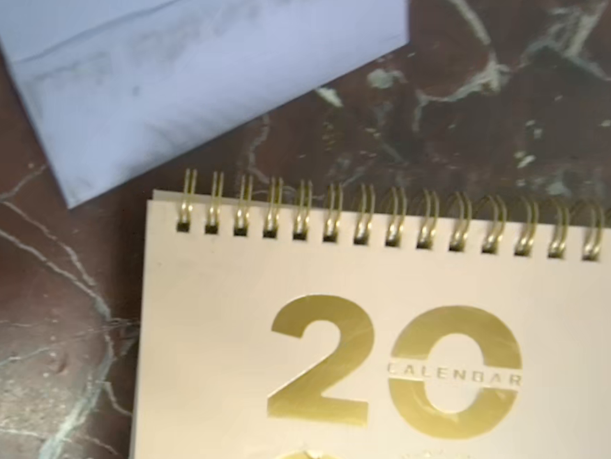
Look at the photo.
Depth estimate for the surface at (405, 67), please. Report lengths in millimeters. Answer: The depth is 224 millimeters.
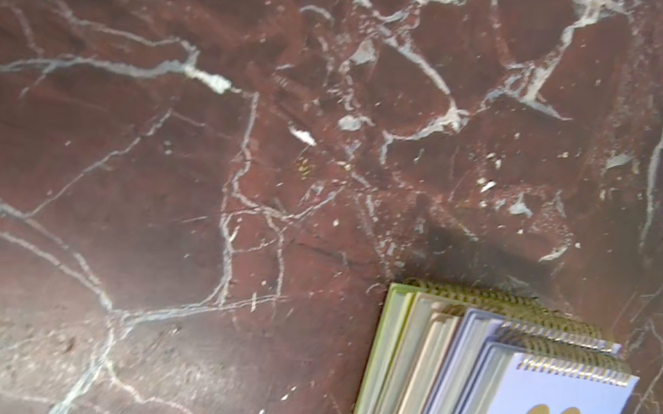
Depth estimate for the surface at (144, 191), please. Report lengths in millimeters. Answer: The depth is 184 millimeters.
